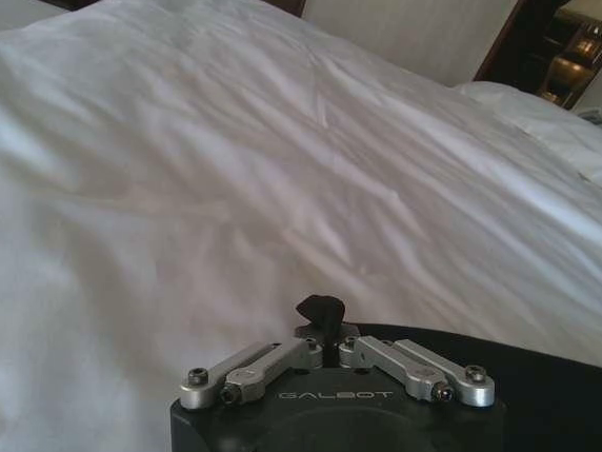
Camera-to-spot at pixel (382, 233) range?
Around 0.368 m.
Depth estimate for the spot at pixel (419, 72), please.
Around 3.329 m.
Range to the spot at pixel (509, 21)?
Around 3.136 m.
From where this photo was taken, how far away is the spot at pixel (534, 34)?
Around 3.106 m.
Which is the more faraway one, the spot at pixel (342, 91) or the spot at pixel (522, 201)?
The spot at pixel (342, 91).
